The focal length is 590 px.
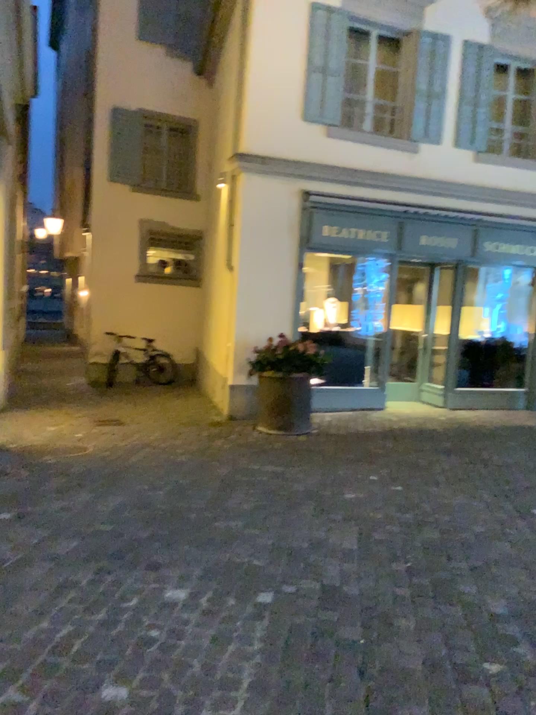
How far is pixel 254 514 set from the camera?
3.74 m

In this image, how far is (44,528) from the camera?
10.7ft

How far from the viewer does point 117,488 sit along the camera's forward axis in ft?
13.3

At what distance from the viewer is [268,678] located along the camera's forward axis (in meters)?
2.02

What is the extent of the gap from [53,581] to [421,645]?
5.27ft

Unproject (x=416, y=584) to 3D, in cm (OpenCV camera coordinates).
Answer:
(72, 113, 285)

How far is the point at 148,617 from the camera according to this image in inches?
93.7

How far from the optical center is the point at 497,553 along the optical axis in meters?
3.31

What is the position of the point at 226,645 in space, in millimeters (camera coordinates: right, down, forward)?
(-153, 1109, 2213)

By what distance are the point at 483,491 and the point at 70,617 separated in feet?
10.7

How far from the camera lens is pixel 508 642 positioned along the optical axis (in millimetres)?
2355

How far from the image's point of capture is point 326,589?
2738 millimetres

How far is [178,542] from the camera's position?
320 cm

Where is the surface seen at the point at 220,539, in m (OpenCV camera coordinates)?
(-0.26, 1.05, 3.28)
